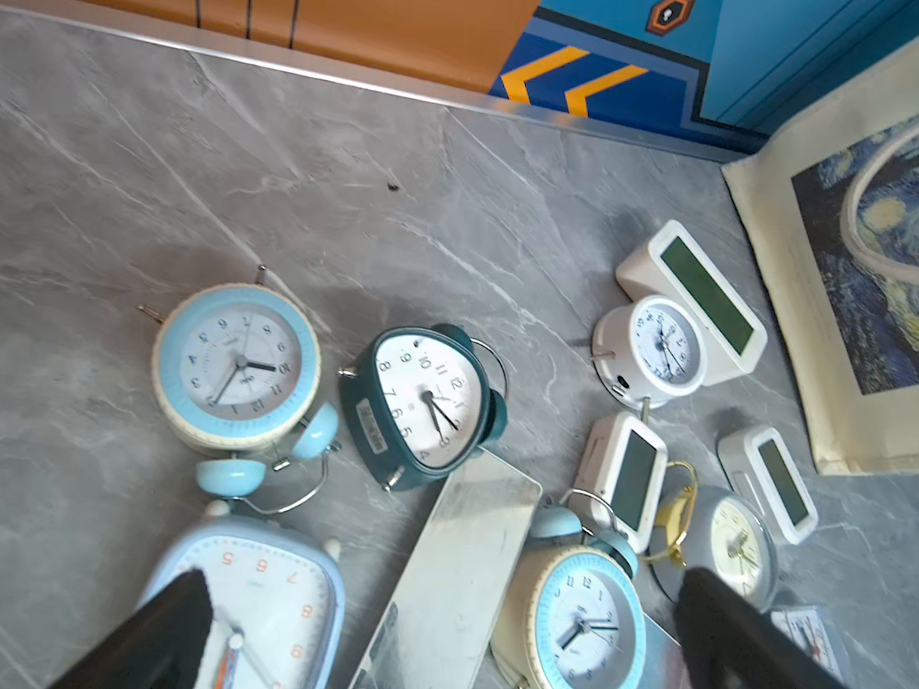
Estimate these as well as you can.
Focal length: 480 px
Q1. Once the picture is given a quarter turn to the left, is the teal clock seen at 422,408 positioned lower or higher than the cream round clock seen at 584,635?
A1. lower

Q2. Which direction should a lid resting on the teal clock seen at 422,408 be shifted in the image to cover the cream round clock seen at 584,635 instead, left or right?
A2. right

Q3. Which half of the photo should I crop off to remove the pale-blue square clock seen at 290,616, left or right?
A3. left

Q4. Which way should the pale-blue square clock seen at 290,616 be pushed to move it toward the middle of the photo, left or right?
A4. right

